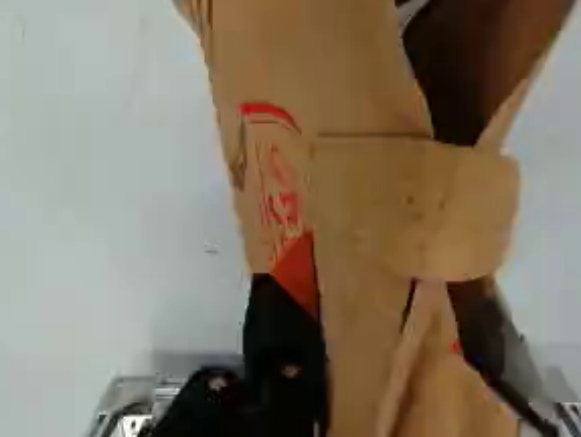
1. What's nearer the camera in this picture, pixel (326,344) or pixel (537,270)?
Pixel (326,344) is closer.
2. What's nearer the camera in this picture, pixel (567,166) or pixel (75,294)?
Pixel (567,166) is closer.
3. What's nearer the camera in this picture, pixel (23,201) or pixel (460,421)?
Pixel (460,421) is closer.
